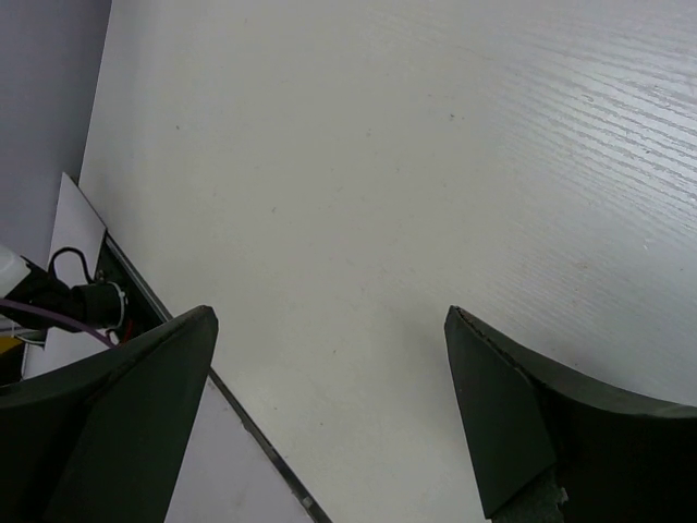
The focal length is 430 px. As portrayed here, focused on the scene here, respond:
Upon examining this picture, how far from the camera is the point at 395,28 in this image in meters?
0.311

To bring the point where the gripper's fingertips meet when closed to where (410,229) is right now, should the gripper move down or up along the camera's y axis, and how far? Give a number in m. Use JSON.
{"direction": "up", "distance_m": 0.045}

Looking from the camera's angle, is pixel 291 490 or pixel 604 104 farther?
pixel 291 490

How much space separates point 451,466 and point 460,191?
7.54 inches

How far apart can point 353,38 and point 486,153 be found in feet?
0.494

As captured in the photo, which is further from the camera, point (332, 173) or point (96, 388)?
point (332, 173)

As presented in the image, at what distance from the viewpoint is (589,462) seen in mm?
62

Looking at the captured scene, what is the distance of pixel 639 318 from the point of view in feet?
0.738

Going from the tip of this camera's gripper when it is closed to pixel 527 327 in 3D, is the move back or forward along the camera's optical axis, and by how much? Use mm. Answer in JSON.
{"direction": "forward", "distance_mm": 112}

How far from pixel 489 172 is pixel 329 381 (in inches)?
8.44

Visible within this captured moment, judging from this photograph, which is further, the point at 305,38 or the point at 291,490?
the point at 291,490

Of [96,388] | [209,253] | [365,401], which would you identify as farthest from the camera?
[209,253]

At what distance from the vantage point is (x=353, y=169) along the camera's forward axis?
341mm

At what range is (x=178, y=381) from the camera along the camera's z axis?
0.115 meters

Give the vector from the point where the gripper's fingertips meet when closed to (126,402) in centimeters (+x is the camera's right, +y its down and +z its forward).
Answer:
(-4.1, 1.2, -6.0)

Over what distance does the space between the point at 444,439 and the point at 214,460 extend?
299 millimetres

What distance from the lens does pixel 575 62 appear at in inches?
9.39

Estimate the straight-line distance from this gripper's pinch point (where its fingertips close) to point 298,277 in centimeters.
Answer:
24.0

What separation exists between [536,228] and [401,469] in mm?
205

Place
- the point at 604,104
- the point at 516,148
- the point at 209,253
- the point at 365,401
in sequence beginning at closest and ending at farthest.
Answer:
the point at 604,104, the point at 516,148, the point at 365,401, the point at 209,253

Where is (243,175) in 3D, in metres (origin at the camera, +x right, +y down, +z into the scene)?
(-0.106, -0.093, 0.430)

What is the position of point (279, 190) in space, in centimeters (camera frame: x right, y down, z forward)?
(-6.5, -7.3, 39.8)

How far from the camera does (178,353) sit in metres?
0.115

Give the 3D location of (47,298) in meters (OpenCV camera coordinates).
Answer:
(-0.355, 0.035, 0.497)

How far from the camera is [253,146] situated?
419mm

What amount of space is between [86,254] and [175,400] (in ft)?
2.252

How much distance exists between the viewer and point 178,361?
0.377ft
